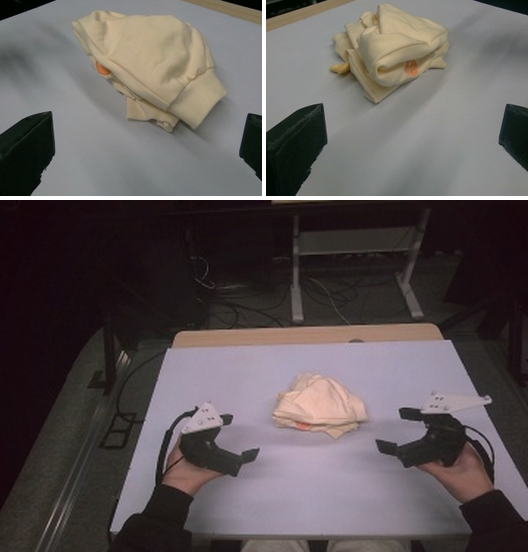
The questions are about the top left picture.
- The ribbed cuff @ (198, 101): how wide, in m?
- It's about 0.034 metres across.
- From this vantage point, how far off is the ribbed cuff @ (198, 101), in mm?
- Approximately 198 millimetres.
